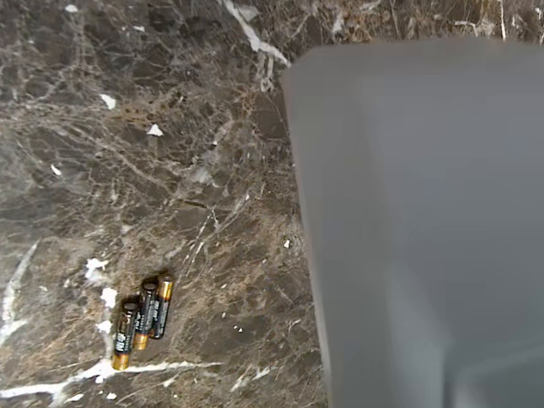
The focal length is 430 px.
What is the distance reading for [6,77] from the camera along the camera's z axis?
215 mm

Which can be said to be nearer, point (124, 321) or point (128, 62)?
point (128, 62)

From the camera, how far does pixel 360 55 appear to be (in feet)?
0.20

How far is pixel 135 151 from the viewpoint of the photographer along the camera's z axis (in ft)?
0.86

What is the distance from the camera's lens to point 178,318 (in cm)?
32.9

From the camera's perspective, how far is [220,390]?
1.289 ft

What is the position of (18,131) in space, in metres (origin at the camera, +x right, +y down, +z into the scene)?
(-0.108, -0.030, 0.226)

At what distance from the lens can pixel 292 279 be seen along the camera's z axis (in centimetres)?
39.3

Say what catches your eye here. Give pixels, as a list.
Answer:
- alarm (468, 248)

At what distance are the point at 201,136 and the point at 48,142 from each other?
7.7 centimetres

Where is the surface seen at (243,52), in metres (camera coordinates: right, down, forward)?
(-0.014, -0.085, 0.275)

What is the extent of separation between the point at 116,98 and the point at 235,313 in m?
0.18

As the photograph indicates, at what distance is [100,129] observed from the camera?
0.807 feet

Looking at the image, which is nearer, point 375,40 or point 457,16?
point 375,40

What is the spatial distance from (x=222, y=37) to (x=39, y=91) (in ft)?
0.31

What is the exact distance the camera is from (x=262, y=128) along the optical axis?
0.31 metres

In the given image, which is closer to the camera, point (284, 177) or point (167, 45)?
point (167, 45)

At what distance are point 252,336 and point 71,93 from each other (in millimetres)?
237
